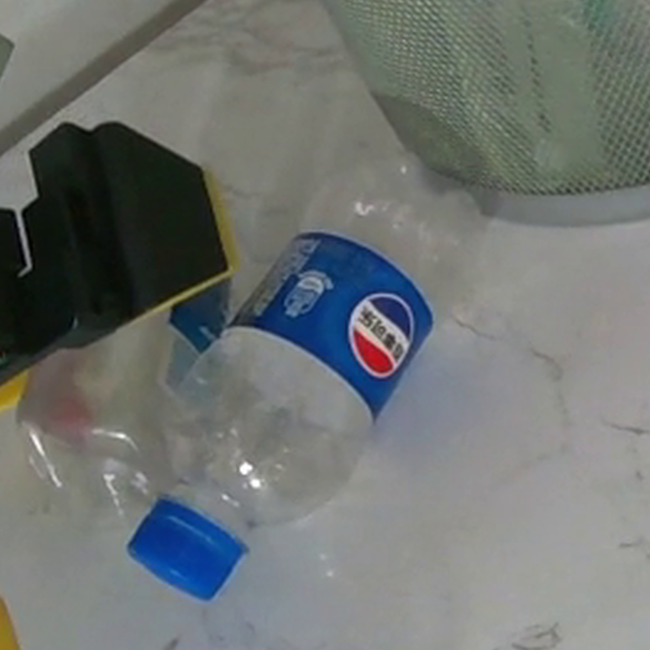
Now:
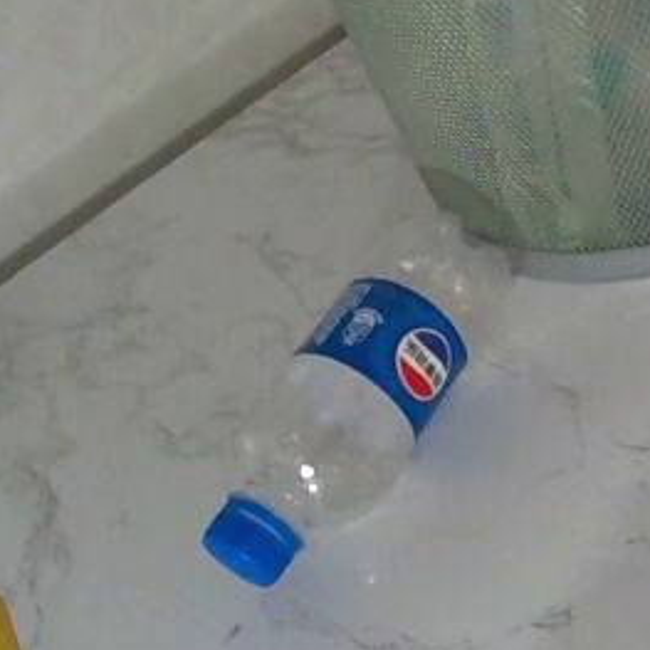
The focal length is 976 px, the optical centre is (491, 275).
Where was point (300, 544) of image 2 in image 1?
[242, 550]
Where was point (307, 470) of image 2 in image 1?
[247, 468]
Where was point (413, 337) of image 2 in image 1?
[369, 304]
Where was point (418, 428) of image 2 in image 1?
[377, 409]
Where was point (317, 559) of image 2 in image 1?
[264, 563]
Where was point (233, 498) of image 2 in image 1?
[162, 502]
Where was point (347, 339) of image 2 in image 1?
[290, 310]
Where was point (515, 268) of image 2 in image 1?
[487, 210]
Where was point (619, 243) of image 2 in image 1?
[606, 183]
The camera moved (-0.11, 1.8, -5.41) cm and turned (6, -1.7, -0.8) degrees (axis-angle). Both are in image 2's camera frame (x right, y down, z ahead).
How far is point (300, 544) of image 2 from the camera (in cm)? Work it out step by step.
Same point in image 1: (242, 550)
Lens distortion: small
Corrected for the turn = (242, 550) rotated by (-6, 1.7, 0.8) degrees = (260, 658)
Shift in y = 658 - 544 = 114 px
Pixels from centre = 658 - 275 = 383 px
Depth = (focal length × move down - pixels from centre × move ahead) / shift = (976 × 1.8 - 383 × (-5.41)) / 114 = (1756.8 - (-2072.03)) / 114 = 3828.83 / 114 = 33.6 cm
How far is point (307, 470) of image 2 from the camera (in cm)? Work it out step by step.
Same point in image 1: (247, 468)
Lens distortion: small
Corrected for the turn = (247, 468) rotated by (-6, 1.7, 0.8) degrees = (268, 572)
Shift in y = 572 - 470 = 102 px
Pixels from centre = 572 - 275 = 297 px
Depth = (focal length × move down - pixels from centre × move ahead) / shift = (976 × 1.8 - 297 × (-5.41)) / 102 = (1756.8 - (-1606.77)) / 102 = 3363.57 / 102 = 33.0 cm
